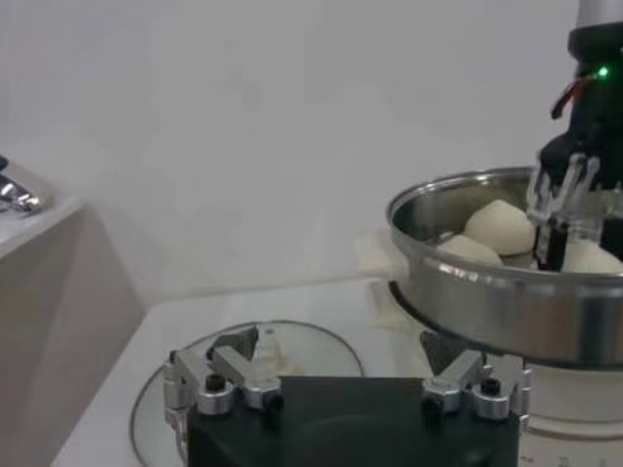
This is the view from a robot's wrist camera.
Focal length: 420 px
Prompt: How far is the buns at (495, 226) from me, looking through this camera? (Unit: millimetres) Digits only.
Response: 450

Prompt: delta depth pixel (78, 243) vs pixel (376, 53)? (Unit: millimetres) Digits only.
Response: 130

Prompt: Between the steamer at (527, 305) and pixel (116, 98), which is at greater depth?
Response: pixel (116, 98)

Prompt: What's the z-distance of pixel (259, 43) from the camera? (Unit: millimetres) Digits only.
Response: 615

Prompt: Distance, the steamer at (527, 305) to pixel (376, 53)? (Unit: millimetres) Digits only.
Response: 460

